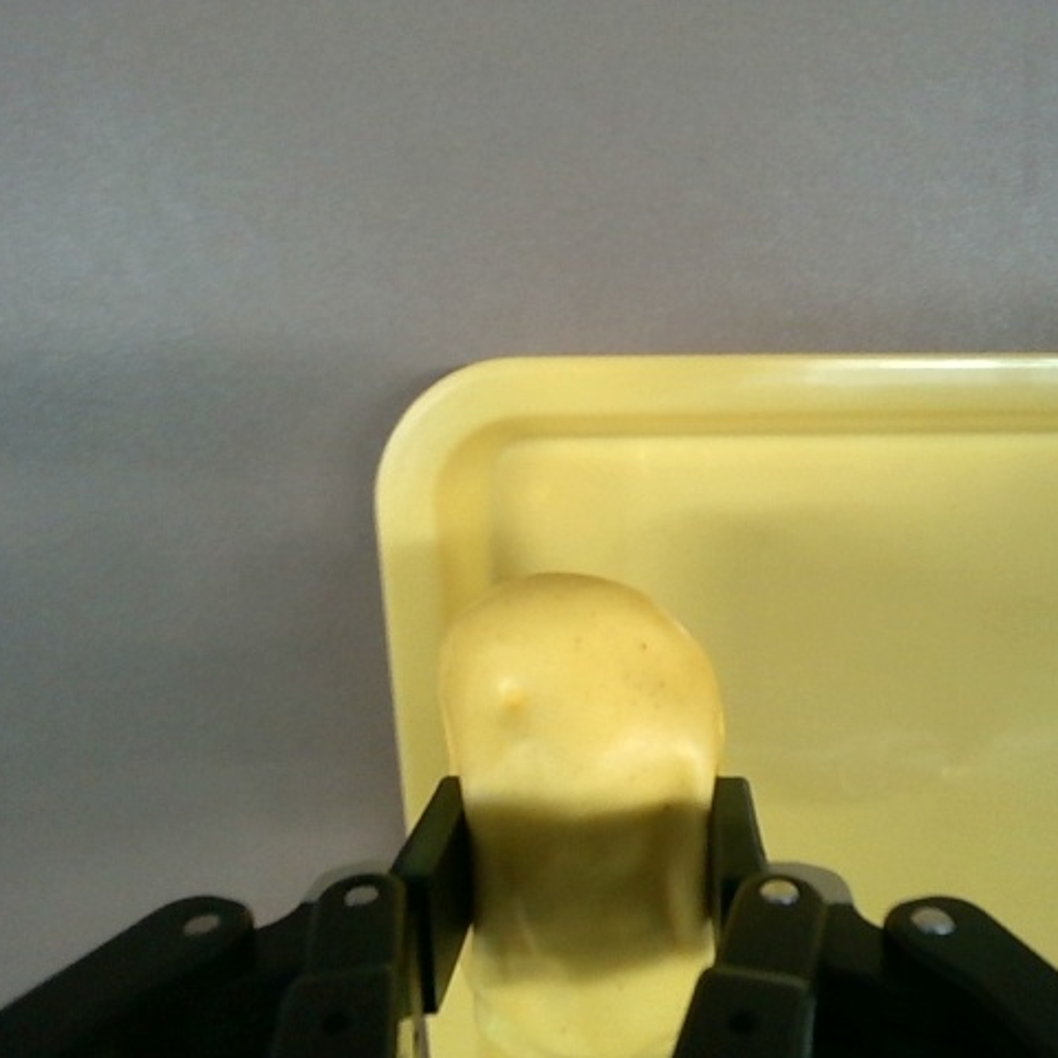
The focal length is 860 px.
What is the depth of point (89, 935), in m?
0.276
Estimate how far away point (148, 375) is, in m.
0.231
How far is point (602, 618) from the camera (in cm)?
14.9
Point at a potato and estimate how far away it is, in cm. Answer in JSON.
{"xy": [578, 772], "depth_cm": 13.6}
